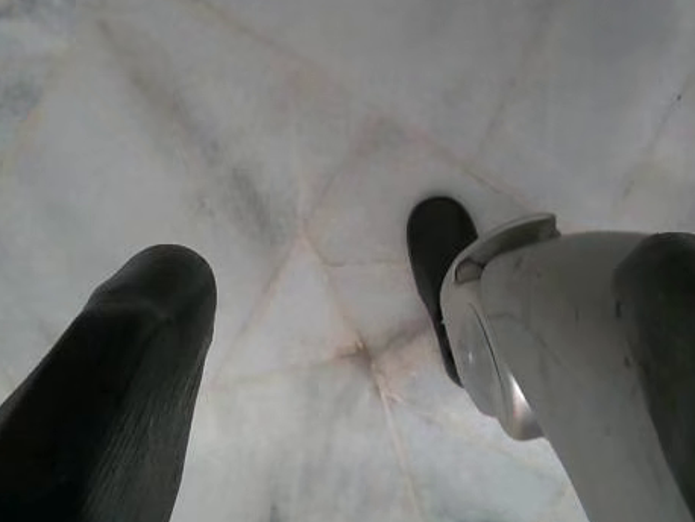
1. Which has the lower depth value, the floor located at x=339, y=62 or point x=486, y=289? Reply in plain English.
Point x=486, y=289 is in front.
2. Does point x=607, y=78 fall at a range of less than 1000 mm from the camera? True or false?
true
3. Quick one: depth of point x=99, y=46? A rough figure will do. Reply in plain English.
It's about 591 mm away.
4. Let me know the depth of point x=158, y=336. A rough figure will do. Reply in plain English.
It's roughly 76 mm from the lens.
